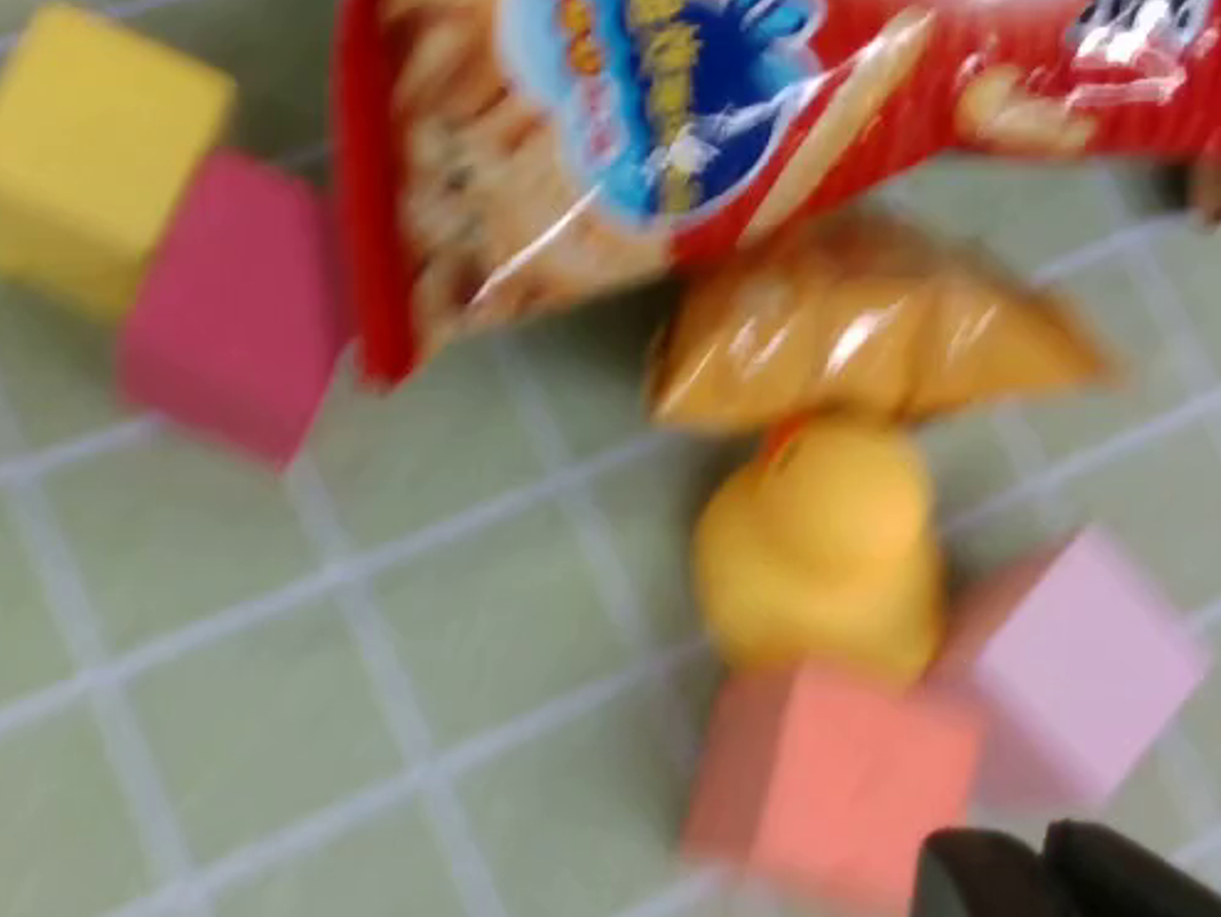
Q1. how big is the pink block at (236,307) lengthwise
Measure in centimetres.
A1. Best guess, 4.9cm.

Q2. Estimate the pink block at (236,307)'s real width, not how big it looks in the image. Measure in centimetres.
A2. Somewhere near 3.5cm.

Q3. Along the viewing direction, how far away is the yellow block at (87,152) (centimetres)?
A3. Roughly 25.7cm from the viewpoint.

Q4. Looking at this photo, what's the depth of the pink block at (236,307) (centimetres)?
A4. About 25.6cm.

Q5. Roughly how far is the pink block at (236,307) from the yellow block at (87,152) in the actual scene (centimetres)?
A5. Roughly 3.7cm.

